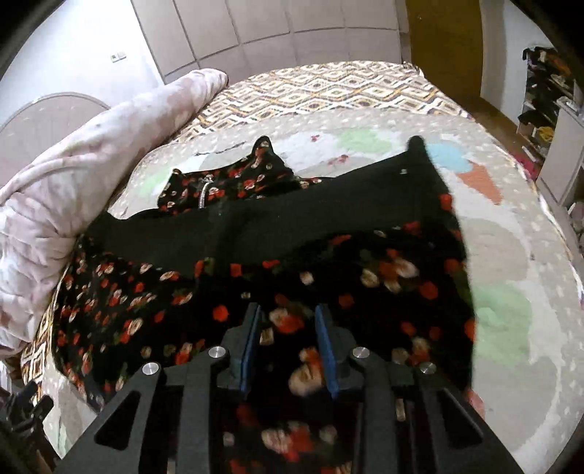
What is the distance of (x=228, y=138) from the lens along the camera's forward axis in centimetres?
43.3

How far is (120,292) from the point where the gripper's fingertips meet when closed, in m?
0.187

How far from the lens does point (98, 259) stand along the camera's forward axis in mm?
230

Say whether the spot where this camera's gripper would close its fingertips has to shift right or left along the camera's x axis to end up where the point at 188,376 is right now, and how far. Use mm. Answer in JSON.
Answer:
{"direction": "left", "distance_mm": 35}

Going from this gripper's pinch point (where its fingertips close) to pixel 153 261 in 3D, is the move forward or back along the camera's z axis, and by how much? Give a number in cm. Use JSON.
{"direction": "forward", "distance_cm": 8.6}

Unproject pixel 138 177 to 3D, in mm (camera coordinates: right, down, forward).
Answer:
(-384, -188, 457)

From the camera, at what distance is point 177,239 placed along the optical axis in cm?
23.5

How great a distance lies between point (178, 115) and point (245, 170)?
1.879 ft

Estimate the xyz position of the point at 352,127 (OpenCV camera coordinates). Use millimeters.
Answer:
(117, -225, 352)

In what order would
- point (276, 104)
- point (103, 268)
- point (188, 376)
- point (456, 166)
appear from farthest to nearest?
point (276, 104) → point (456, 166) → point (103, 268) → point (188, 376)

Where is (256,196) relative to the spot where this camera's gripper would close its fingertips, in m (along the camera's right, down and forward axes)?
(-0.037, -0.098, 0.117)

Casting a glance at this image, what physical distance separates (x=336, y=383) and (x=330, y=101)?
602 mm

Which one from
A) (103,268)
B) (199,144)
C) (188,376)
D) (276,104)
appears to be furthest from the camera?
(276,104)

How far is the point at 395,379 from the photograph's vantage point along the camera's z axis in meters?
0.064

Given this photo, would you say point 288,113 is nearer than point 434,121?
No

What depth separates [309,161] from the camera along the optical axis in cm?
31.0

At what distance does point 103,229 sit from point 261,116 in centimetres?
44.9

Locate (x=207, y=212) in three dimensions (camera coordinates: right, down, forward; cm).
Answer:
(-9.5, -4.5, 24.7)

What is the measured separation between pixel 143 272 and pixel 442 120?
0.590 meters

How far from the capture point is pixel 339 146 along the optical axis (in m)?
0.319

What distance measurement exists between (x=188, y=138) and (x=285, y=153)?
0.386m

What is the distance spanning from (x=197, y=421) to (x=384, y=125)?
45.8cm

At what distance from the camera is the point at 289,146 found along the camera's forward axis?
1.147 ft

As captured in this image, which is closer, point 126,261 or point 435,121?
point 126,261

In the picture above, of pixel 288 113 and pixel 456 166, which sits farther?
pixel 288 113

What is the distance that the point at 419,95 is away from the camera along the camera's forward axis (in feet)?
1.474

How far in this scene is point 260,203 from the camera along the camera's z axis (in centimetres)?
19.5
